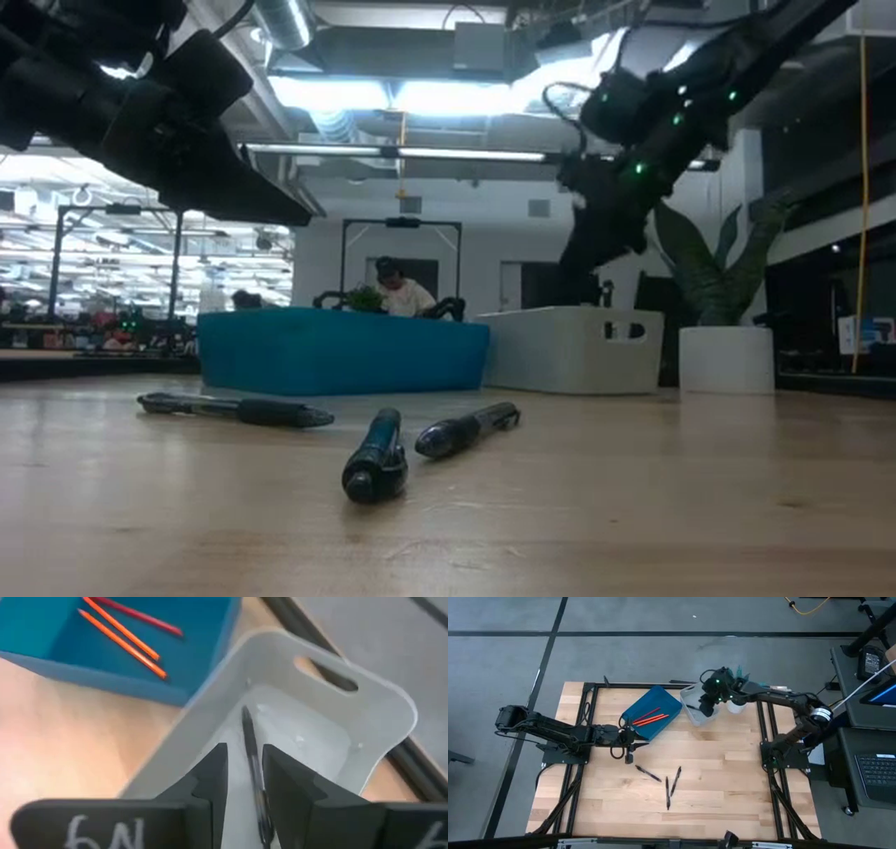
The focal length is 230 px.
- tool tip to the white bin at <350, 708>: 14.8 centimetres
